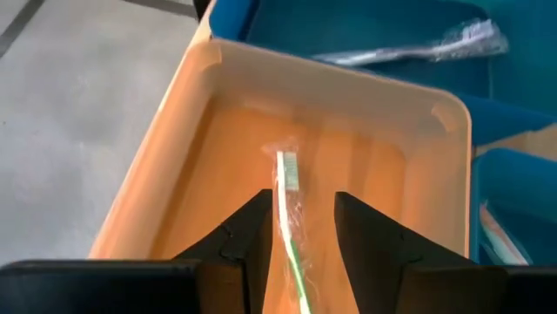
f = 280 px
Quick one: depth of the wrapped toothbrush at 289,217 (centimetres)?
19.9cm
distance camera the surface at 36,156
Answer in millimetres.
1098mm
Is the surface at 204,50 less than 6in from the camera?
nope
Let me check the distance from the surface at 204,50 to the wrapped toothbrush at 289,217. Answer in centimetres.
13.3cm
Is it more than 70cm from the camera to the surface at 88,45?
yep
